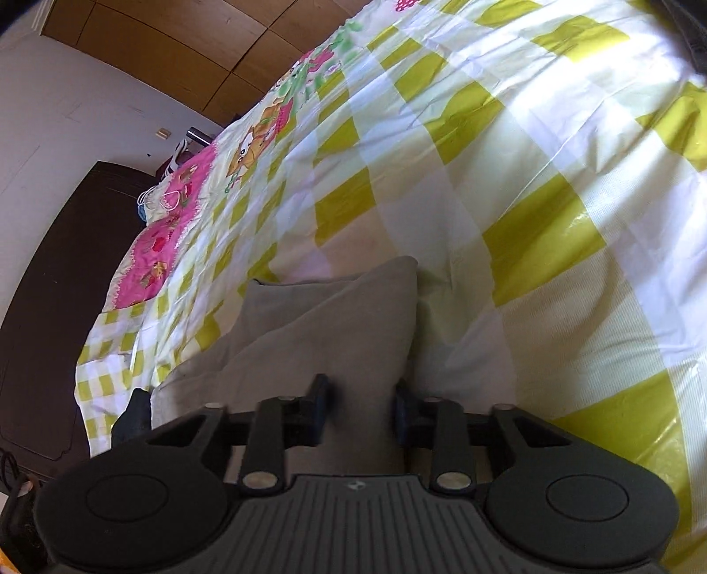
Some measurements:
> Does the surface at (549, 353) or the surface at (195, 45) sit farther from the camera?
surface at (195, 45)
> Does the surface at (541, 490) or the surface at (189, 98) sit farther from the camera?
surface at (189, 98)
> Does the surface at (530, 391) or the surface at (184, 55) sit farther from the camera?
surface at (184, 55)
> How far from the camera would you say the surface at (587, 233) is, in mm? Just the number.
108
